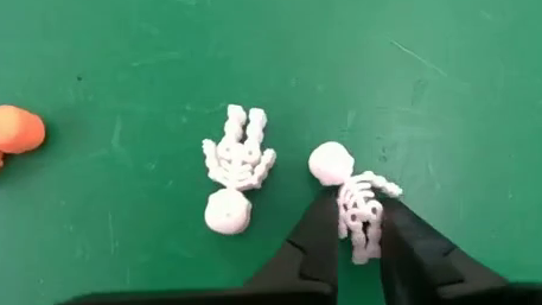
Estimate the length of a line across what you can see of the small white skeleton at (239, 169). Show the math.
Physical size: about 3.6 cm
Opposite edges: (238, 106), (241, 231)
Size in pixels = sqrt((241 - 238)^2 + (231 - 106)^2) = 125 px
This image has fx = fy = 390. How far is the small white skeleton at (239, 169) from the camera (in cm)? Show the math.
Depth = focal length * physical size / size in pixels = 390 * 3.6 / 125 = 11.2 cm
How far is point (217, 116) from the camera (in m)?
0.112
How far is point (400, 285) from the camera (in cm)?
7.9
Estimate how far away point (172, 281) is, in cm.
10.6
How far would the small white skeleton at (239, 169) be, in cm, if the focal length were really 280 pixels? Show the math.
Depth = focal length * physical size / size in pixels = 280 * 3.6 / 125 = 8.1 cm
